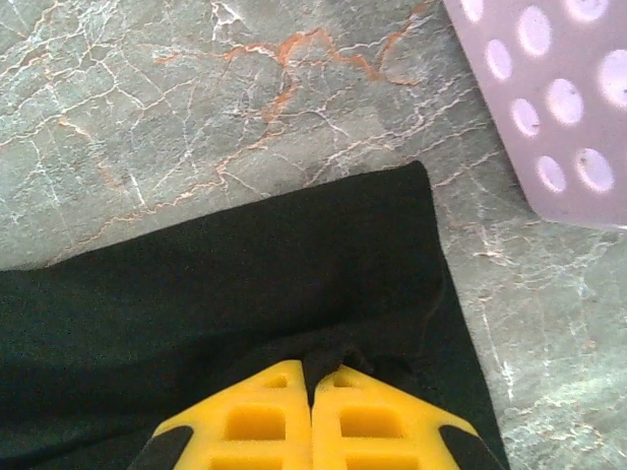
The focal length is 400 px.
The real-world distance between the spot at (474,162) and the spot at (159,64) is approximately 3.8 in.
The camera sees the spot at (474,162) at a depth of 4.5 in.
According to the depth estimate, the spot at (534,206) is 4.3 in from the camera.
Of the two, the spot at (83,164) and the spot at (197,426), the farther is the spot at (83,164).
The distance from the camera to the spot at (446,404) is 4.7 in.
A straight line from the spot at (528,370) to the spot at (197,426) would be 4.0 in long.
